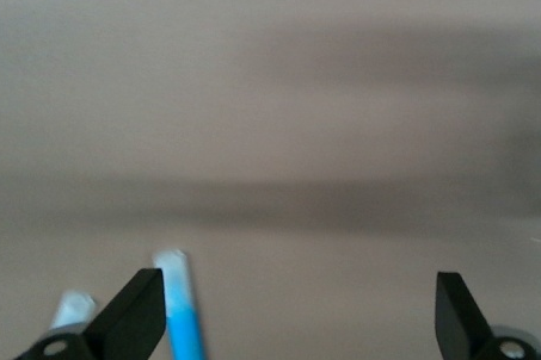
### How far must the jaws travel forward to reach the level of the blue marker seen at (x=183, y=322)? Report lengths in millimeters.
~95 mm

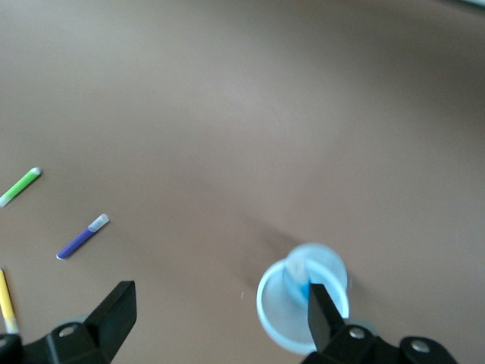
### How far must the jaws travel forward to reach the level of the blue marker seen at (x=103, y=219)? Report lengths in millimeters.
~324 mm

